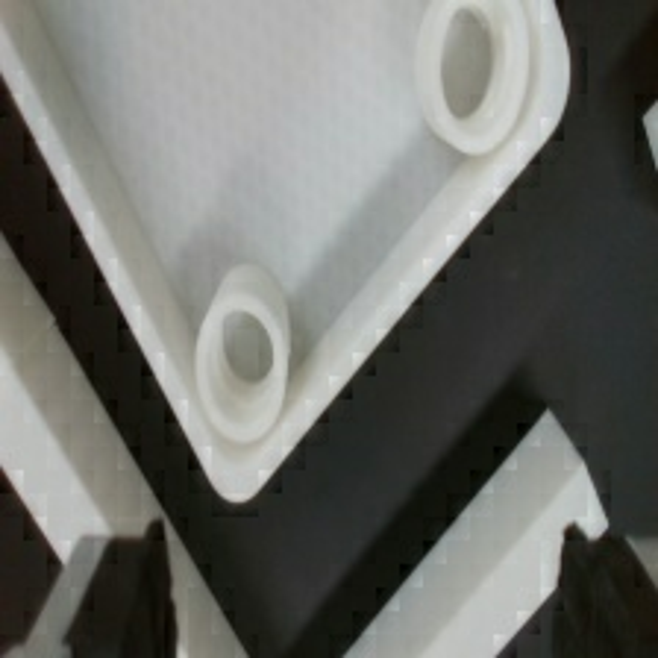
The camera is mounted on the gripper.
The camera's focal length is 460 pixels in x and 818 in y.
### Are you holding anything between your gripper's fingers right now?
No, nothing can be seen held between the dark fingers at the bottom of the view.

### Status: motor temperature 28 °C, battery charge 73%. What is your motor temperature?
My motor temperature is 28 °C.

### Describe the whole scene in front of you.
A white panel with a raised rim and hollow round posts at its corners lies on a dark surface. Long white bar-like pieces lie to the lower left and lower right of it. Dark gripper fingers show at the bottom edge of the view.

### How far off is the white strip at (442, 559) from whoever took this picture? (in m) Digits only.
0.210

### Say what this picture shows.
It shows a white, tray-like part with rounded corners and two ring-shaped posts, lying on a dark surface near some long white pieces.

